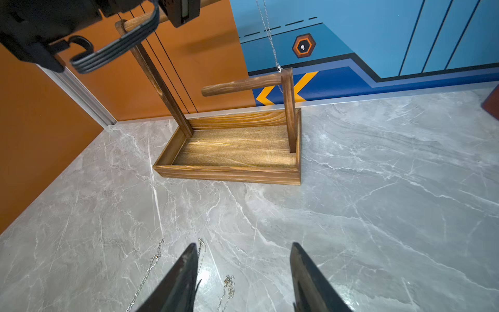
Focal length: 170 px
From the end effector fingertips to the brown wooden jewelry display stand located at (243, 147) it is 30 centimeters.
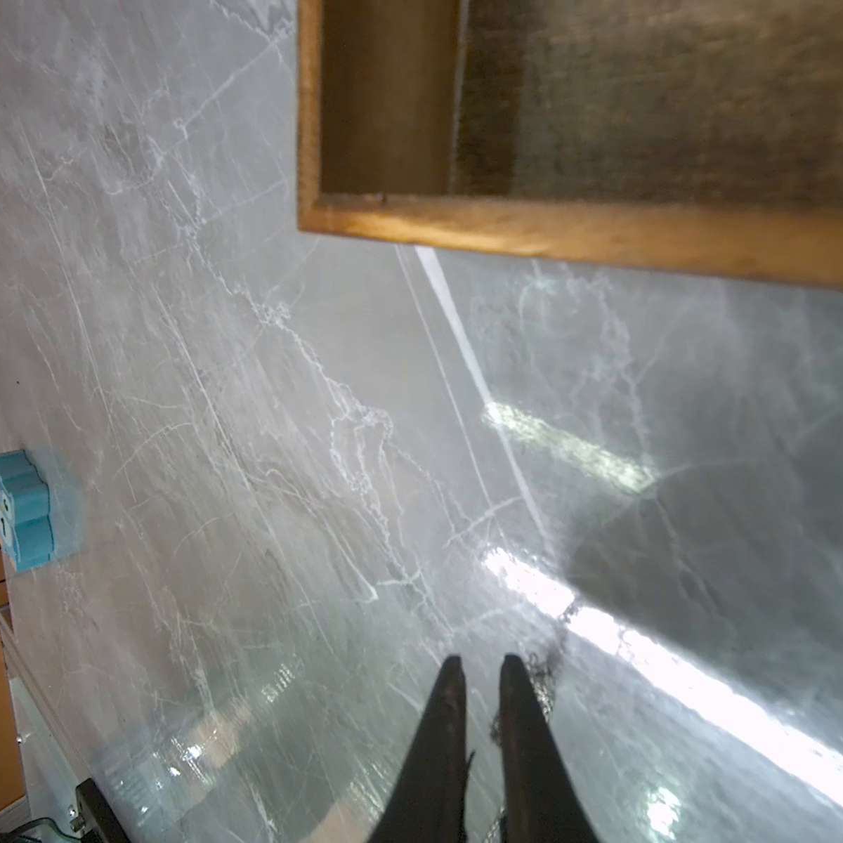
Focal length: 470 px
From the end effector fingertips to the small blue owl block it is 38 centimeters.
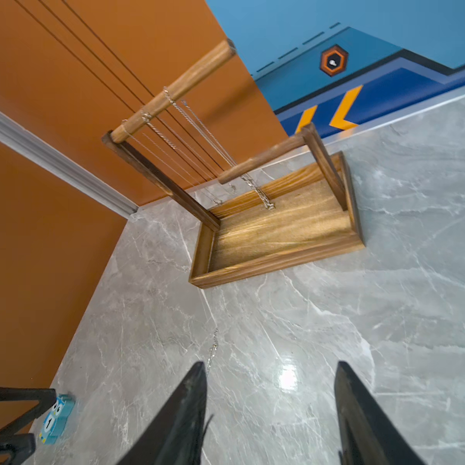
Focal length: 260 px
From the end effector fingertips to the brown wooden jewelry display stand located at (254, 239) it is 39 centimeters.
